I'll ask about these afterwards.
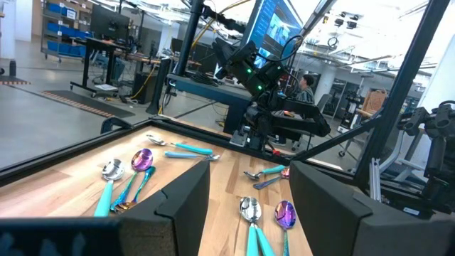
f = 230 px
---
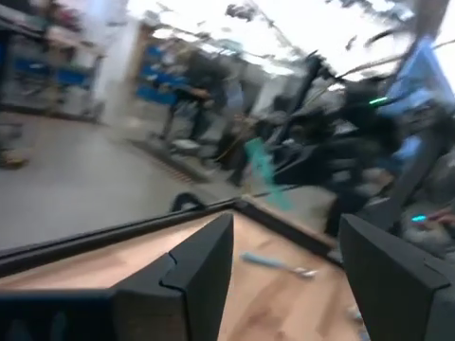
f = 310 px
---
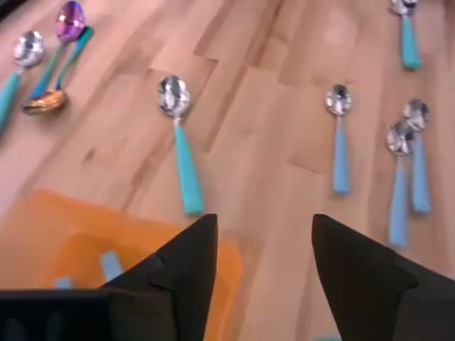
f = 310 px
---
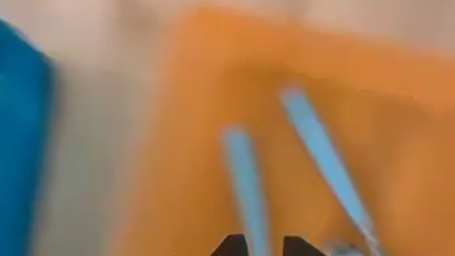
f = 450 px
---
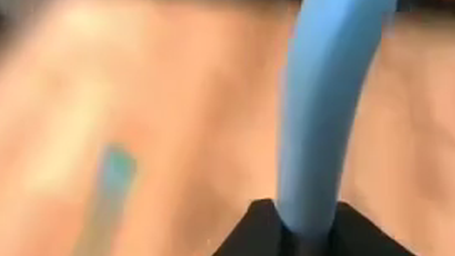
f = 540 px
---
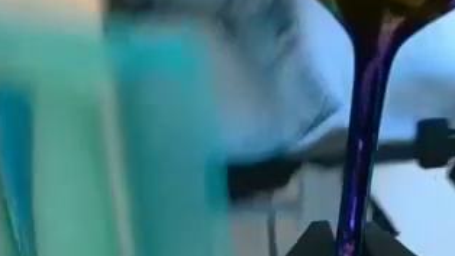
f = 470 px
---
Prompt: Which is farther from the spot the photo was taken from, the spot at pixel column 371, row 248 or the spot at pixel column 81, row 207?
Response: the spot at pixel column 81, row 207

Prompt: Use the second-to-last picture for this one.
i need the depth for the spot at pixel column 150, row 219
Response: about 40 cm

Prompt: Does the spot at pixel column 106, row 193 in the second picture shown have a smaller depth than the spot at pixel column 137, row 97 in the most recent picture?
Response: nope

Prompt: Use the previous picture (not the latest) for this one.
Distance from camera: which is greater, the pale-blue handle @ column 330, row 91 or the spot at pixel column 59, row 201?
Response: the spot at pixel column 59, row 201

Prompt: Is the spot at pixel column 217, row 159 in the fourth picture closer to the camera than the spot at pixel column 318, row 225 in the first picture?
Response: nope

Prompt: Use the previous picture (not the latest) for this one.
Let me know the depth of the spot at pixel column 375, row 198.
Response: about 42 cm

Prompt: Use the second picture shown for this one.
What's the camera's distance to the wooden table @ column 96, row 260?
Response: about 44 cm

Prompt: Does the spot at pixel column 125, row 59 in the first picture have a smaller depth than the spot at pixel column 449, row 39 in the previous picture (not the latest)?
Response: nope

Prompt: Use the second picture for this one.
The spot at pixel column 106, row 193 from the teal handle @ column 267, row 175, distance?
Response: about 255 cm

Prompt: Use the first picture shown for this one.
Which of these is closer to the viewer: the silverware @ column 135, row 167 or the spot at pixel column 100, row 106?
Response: the silverware @ column 135, row 167

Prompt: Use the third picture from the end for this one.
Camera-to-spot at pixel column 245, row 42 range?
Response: about 28 cm

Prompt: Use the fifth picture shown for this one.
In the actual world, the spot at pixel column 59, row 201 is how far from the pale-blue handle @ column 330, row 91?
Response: about 37 cm

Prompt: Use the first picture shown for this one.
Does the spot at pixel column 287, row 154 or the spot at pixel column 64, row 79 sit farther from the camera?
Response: the spot at pixel column 64, row 79

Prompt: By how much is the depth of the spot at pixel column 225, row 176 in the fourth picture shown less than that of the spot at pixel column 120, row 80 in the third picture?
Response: 14 cm

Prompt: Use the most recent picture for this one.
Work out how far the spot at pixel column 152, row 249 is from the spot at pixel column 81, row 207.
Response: about 5 cm

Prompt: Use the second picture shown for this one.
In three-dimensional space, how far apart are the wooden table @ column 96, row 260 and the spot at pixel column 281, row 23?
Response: about 488 cm

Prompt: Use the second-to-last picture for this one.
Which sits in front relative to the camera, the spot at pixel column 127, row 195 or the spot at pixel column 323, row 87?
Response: the spot at pixel column 323, row 87

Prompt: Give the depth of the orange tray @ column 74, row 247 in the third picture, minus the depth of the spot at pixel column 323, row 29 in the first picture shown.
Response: -450 cm

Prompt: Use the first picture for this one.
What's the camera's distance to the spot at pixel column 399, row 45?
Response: about 431 cm

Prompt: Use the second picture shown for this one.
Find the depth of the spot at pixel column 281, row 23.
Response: about 460 cm

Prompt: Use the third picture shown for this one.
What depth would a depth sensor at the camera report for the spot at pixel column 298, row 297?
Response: about 26 cm

